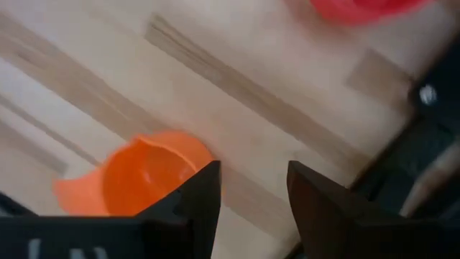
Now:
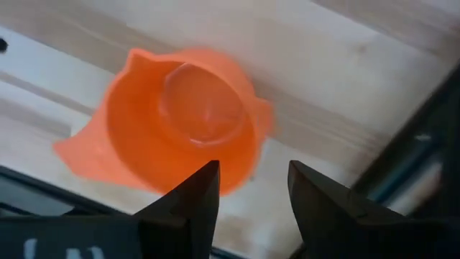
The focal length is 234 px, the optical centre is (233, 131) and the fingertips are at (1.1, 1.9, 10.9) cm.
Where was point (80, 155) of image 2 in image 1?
[73, 194]
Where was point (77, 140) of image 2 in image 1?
[75, 183]
